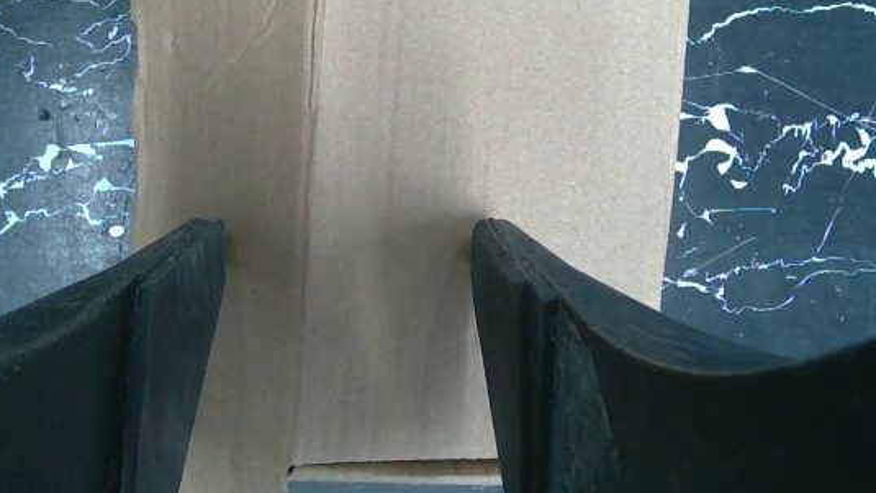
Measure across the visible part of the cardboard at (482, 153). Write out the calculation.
Physical size ~ 13.0 cm
Opposite edges: (139, 153), (673, 153)
Apparent size = 673 - 139 = 534 px
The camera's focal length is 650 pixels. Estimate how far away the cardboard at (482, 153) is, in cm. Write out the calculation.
Depth = focal length * physical size / apparent size = 650 * 13.0 / 534 = 15.8 cm
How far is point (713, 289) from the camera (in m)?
0.222
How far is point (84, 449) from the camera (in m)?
0.079
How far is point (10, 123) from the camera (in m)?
0.182
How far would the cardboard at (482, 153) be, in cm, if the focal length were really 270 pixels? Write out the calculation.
Depth = focal length * physical size / apparent size = 270 * 13.0 / 534 = 6.6 cm
